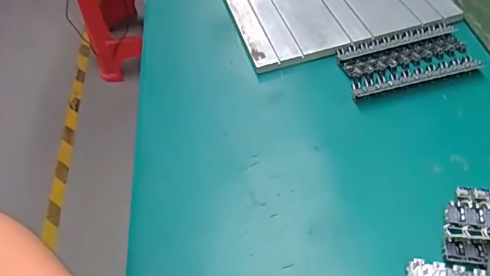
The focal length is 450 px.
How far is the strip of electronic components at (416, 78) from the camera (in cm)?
37.4
